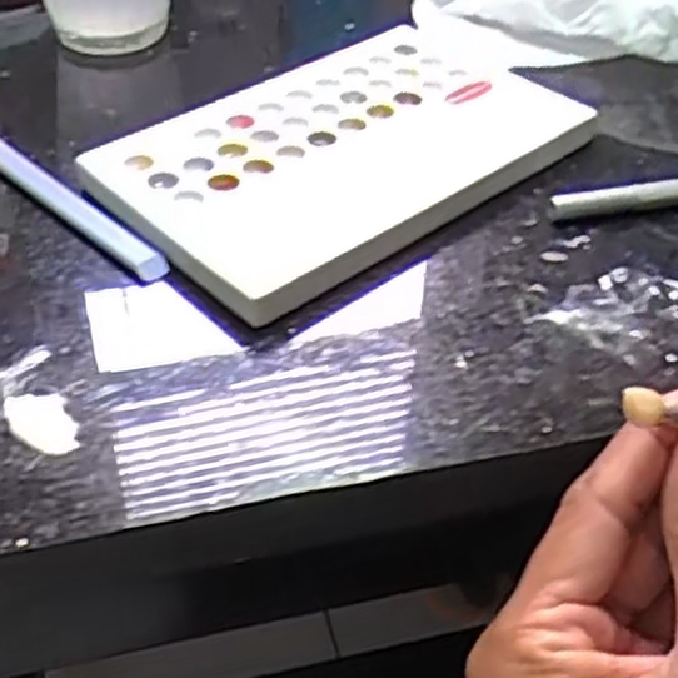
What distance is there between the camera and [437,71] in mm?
353

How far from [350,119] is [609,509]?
0.17 metres

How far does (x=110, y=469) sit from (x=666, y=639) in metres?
0.14

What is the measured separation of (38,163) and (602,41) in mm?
222

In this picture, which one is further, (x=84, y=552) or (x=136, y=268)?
(x=136, y=268)

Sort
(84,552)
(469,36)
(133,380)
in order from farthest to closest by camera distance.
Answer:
(469,36) > (133,380) > (84,552)

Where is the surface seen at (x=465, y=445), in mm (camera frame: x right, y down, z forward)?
(31, 26, 231)

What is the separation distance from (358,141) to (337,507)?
0.14 m

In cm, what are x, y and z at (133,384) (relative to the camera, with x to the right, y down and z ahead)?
(-5.3, 1.2, 24.1)

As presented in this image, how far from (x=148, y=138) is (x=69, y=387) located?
0.11 meters

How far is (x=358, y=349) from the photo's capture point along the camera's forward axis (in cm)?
25.5

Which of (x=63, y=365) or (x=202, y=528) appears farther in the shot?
(x=63, y=365)

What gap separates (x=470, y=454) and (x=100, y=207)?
0.14 metres

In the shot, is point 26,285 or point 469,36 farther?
point 469,36

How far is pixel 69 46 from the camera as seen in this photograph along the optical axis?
387 millimetres

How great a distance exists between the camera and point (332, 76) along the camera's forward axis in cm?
34.6

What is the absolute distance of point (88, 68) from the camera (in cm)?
37.9

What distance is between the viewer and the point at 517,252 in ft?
0.95

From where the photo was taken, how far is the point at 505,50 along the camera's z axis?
1.318 feet

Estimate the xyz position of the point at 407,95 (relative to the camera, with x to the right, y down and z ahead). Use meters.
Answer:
(0.024, -0.086, 0.336)

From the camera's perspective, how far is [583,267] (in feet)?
0.94

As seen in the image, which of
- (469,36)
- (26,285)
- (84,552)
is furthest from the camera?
(469,36)

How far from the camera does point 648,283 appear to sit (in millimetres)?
278
